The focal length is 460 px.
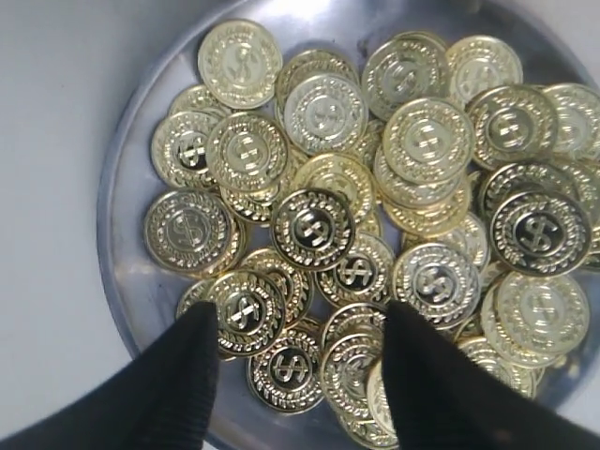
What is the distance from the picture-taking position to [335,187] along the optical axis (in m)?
0.188

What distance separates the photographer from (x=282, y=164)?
0.621 feet

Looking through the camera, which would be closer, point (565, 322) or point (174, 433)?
point (174, 433)

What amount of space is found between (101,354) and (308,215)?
0.105 meters

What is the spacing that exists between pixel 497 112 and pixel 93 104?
6.56 inches

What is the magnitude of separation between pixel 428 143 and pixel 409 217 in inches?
1.18

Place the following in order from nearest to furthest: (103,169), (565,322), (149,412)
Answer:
(149,412) → (565,322) → (103,169)

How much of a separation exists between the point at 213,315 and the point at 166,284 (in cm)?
8.7

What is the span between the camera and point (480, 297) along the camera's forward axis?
0.598 ft

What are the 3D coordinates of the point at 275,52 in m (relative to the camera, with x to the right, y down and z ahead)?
(-0.010, -0.064, 0.192)

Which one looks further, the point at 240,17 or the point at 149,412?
the point at 240,17

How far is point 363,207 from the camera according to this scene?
0.188m

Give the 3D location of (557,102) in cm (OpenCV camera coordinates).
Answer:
(9.8, -4.0, 17.7)

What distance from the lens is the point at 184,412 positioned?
89 millimetres

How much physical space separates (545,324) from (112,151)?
0.178m

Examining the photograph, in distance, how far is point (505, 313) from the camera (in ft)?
0.578

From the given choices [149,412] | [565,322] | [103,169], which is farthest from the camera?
[103,169]

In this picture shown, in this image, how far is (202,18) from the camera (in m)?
0.185

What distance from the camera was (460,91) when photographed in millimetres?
186

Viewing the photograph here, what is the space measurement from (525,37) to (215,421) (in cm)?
19.4

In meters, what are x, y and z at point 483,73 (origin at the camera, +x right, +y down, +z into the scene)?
(0.073, -0.053, 0.185)

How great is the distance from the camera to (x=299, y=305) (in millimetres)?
188
